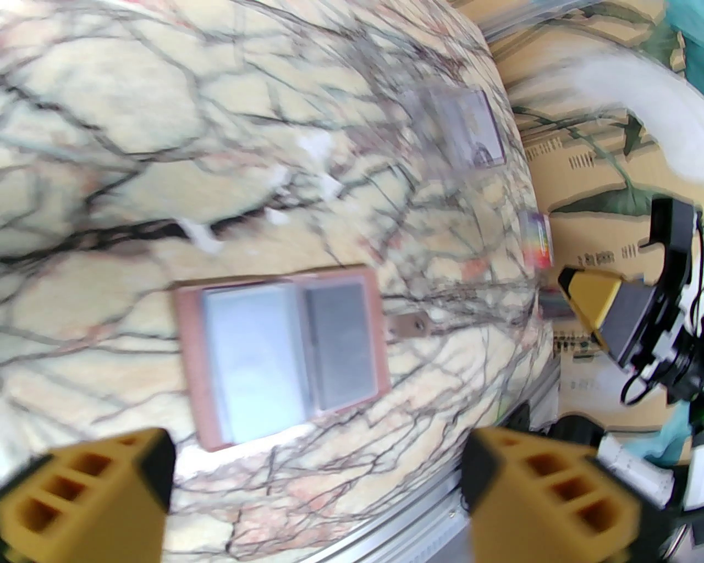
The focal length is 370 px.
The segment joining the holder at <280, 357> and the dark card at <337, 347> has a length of 4.7 cm.
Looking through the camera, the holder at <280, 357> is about 22.8 cm away.
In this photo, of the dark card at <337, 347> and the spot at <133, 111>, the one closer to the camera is the spot at <133, 111>.
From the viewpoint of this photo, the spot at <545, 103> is 57.4 cm away.
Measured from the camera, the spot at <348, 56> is 31.7 cm away.
